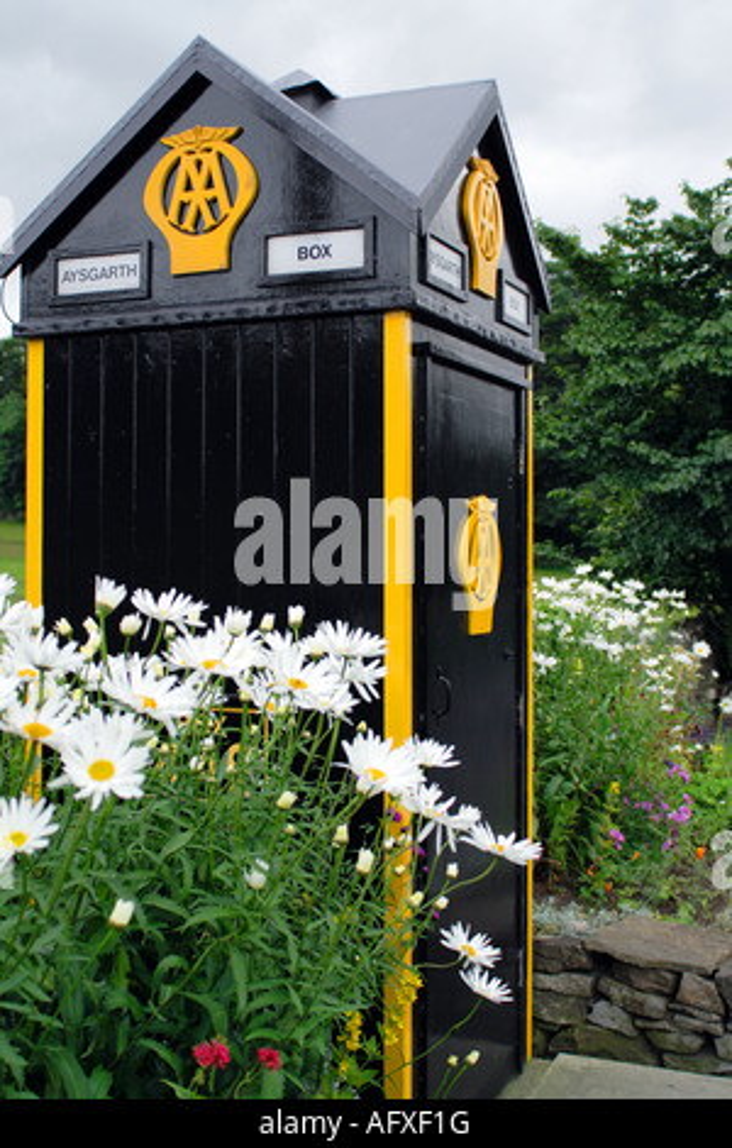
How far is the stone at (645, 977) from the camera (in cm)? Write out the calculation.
Edge pixels: (611, 971), (677, 985)
Actual size ≈ 25.8 cm
Size in the image = √((677 - 611)² + (985 - 971)²) = 67 px
Focal length ≈ 1140 px
Depth = focal length × actual size / size in the image = 1140 × 25.8 / 67 = 439.0 cm
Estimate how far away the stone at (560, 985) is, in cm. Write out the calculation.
Edge pixels: (533, 979), (594, 988)
Actual size ≈ 24.0 cm
Size in the image = √((594 - 533)² + (988 - 979)²) = 62 px
Depth = focal length × actual size / size in the image = 1140 × 24.0 / 62 = 441.3 cm
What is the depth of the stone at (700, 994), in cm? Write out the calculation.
Edge pixels: (675, 996), (724, 1009)
Actual size ≈ 19.0 cm
Size in the image = √((724 - 675)² + (1009 - 996)²) = 51 px
Depth = focal length × actual size / size in the image = 1140 × 19.0 / 51 = 424.7 cm
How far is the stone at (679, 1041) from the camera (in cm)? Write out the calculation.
Edge pixels: (647, 1037), (704, 1043)
Actual size ≈ 21.9 cm
Size in the image = √((704 - 647)² + (1043 - 1037)²) = 57 px
Depth = focal length × actual size / size in the image = 1140 × 21.9 / 57 = 438.0 cm
